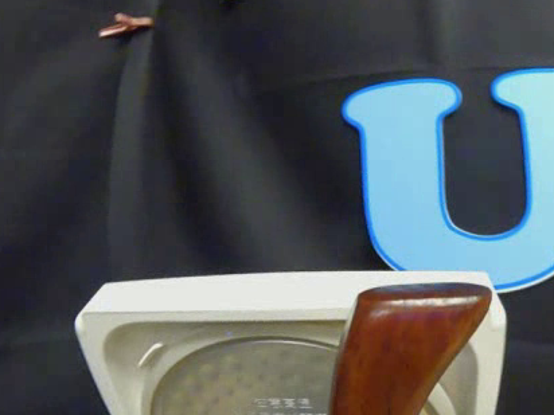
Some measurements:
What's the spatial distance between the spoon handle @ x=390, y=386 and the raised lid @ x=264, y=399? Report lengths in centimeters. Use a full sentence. The distance from the spoon handle @ x=390, y=386 to the raised lid @ x=264, y=399 is 15.9 cm.
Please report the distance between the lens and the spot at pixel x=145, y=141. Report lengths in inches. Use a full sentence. The spot at pixel x=145, y=141 sits 28.7 in from the camera.
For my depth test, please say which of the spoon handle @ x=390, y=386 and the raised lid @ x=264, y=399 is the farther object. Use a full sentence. Of the spoon handle @ x=390, y=386 and the raised lid @ x=264, y=399, the one with the larger depth is the raised lid.
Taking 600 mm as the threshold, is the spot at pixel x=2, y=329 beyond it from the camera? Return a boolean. True
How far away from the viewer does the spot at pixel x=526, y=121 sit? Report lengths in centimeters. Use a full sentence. From where the picture was taken, the spot at pixel x=526, y=121 is about 45.7 cm away.
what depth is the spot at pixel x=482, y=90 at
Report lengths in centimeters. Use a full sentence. The distance from the camera to the spot at pixel x=482, y=90 is 49.9 cm.
